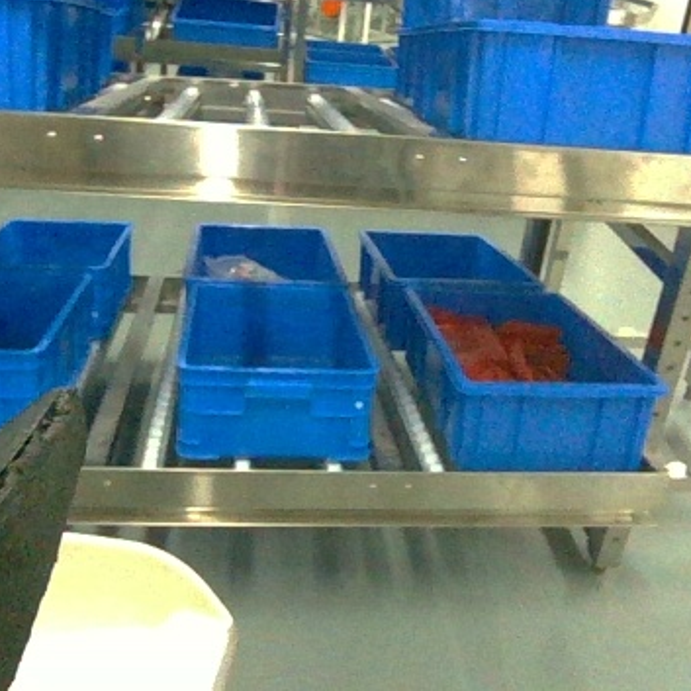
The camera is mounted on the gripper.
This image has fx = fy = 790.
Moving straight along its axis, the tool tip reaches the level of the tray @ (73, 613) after 0.084 metres.
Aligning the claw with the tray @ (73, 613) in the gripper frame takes 0.091 metres to the left and 0.168 metres down.
